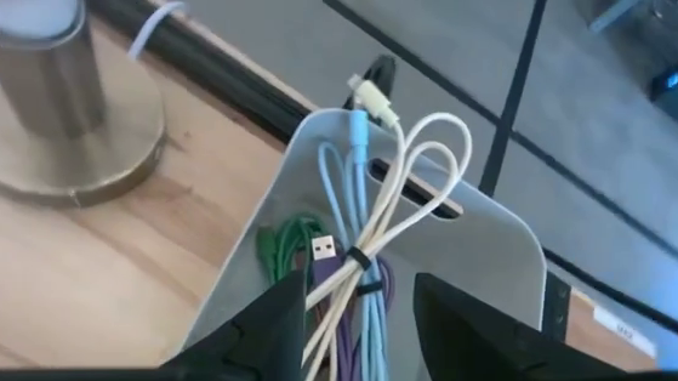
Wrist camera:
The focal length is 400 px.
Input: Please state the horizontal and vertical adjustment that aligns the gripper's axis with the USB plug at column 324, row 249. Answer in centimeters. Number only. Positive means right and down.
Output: [-1.0, 3.1]
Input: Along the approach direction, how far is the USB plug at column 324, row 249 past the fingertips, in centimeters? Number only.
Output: 9.4
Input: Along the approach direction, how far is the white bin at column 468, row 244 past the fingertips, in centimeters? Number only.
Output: 10.3
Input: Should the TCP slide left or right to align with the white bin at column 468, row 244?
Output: right
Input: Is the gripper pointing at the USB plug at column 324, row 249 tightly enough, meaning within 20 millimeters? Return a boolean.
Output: false
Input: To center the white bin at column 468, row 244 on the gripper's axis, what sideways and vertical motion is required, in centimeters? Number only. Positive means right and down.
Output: [7.0, 3.3]
